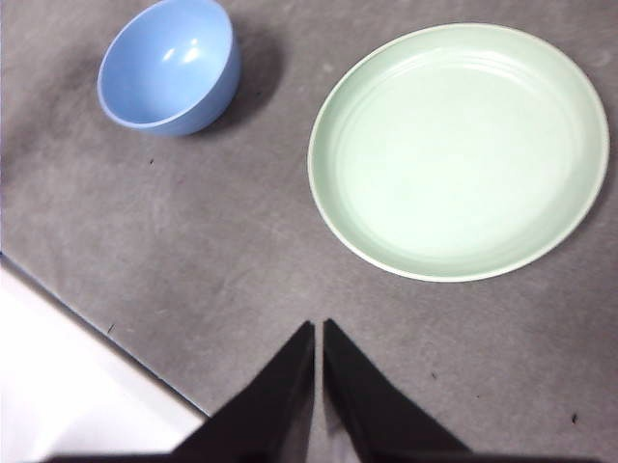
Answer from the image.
- Would a gripper entering from the left border of the photo reach the untouched blue bowl at column 170, row 68 sooner than one entering from the right border?
- yes
- With pixel columns counted from the left edge, is the centre column minus the untouched blue bowl at column 170, row 68's column negative or positive?
- positive
- If I flick the green plate at column 460, row 144 sideways toward whichever left-or-right border of the image is closest, does it go right or left?
- right
